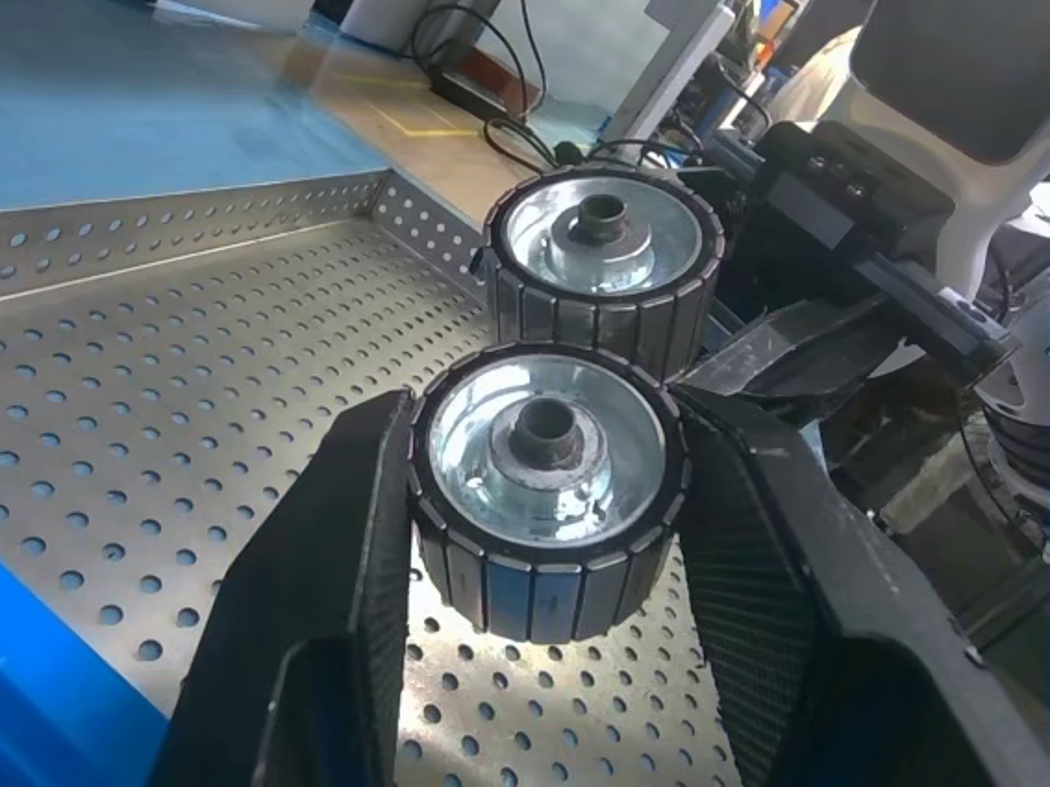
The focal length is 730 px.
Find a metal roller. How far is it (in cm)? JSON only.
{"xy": [545, 476], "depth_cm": 9.5}
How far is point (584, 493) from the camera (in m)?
0.094
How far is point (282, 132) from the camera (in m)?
0.549
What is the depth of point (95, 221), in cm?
27.6
